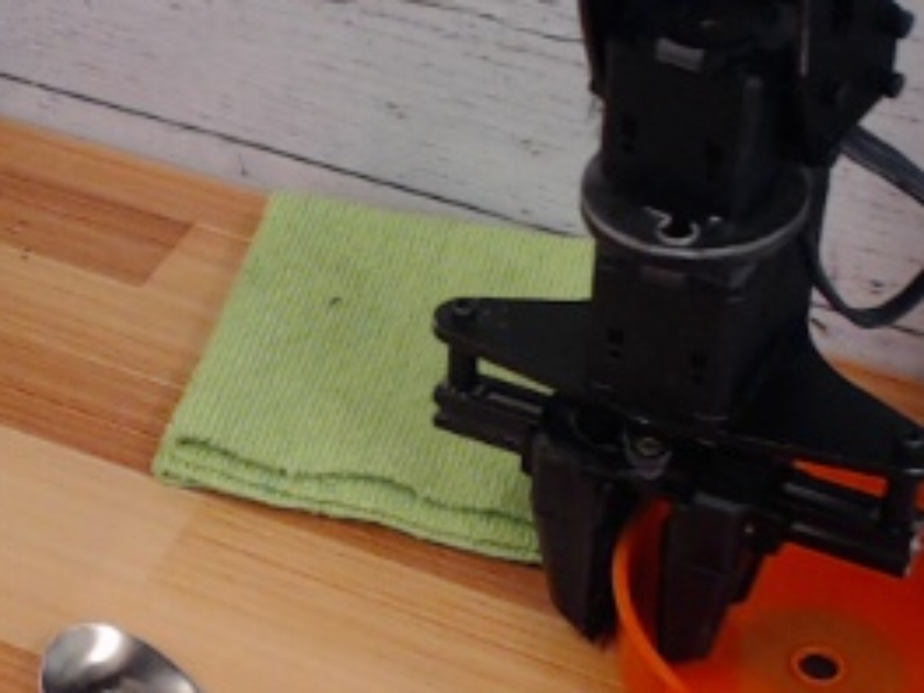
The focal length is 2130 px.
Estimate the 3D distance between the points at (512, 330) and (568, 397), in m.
0.021
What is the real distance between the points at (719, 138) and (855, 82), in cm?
2.6
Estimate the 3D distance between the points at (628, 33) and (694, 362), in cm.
6.6
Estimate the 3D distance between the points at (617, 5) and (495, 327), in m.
0.079
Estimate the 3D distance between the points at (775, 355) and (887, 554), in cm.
4.4
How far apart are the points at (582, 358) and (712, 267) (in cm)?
5.4
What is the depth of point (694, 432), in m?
0.403
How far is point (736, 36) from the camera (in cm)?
35.6
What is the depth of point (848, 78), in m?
0.360
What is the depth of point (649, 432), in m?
0.407
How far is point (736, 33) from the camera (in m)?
0.357
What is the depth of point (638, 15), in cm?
36.4
